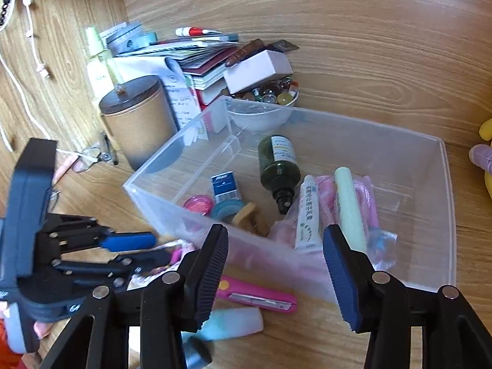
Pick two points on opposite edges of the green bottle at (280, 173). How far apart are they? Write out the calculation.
Actual size ≈ 4.0 cm
Edges: (260, 180), (299, 168)
Size in pixels = √((299 − 260)² + (180 − 168)²) = 41 px
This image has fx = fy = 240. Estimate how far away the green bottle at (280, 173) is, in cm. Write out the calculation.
Depth = focal length × actual size / size in pixels = 240 × 4.0 / 41 = 23.4 cm
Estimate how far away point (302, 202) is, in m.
0.190
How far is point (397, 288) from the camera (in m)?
0.067
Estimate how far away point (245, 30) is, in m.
0.328
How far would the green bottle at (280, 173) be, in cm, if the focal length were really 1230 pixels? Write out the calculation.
Depth = focal length × actual size / size in pixels = 1230 × 4.0 / 41 = 120.0 cm
